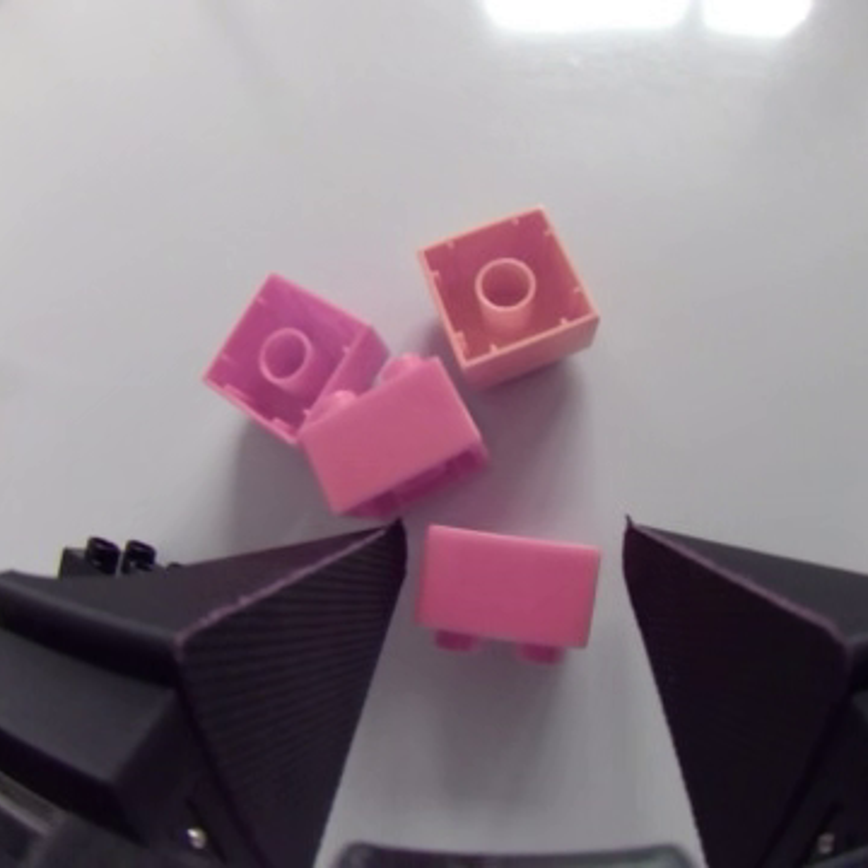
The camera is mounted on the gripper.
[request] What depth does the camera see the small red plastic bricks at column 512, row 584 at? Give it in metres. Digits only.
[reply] 0.093
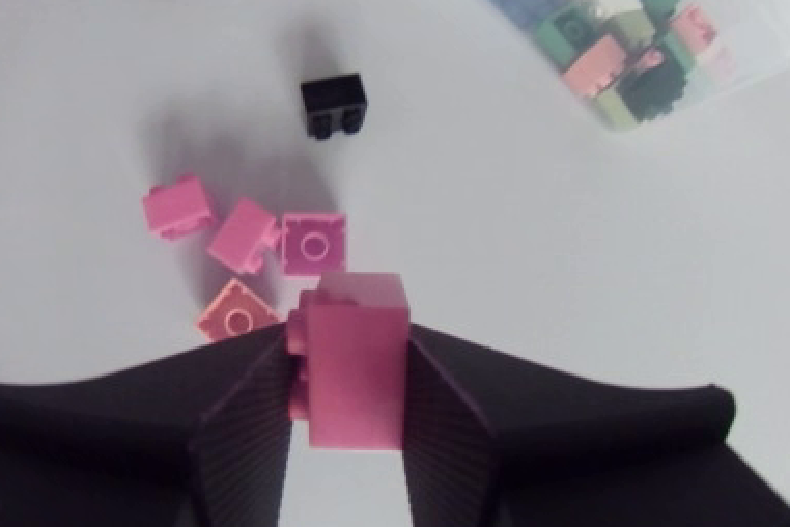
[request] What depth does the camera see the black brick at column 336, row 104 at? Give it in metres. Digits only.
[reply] 0.232
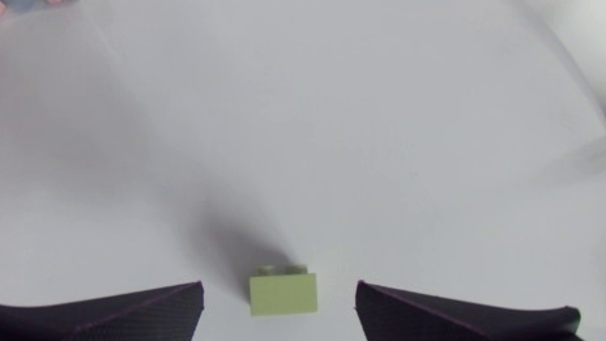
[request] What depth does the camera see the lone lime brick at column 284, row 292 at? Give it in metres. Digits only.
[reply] 0.133
